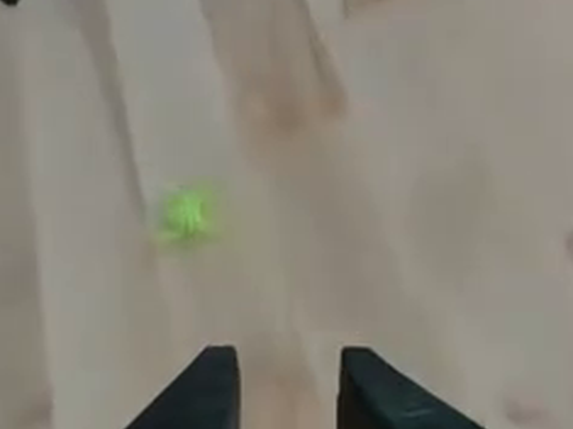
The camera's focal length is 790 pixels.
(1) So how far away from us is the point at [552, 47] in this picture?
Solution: ~0.293 meters
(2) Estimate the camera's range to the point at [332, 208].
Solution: ~0.281 meters
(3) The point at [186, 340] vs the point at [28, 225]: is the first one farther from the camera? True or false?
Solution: false
